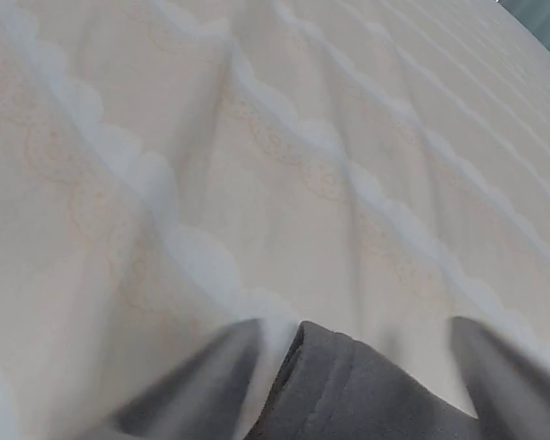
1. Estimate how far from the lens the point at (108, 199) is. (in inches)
4.2 in
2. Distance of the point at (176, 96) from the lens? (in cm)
13.5 cm
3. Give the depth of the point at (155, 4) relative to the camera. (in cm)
16.0 cm
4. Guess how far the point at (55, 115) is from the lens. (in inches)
4.4 in
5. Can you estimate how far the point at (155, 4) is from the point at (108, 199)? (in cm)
12.1 cm
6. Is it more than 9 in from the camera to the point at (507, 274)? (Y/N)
N
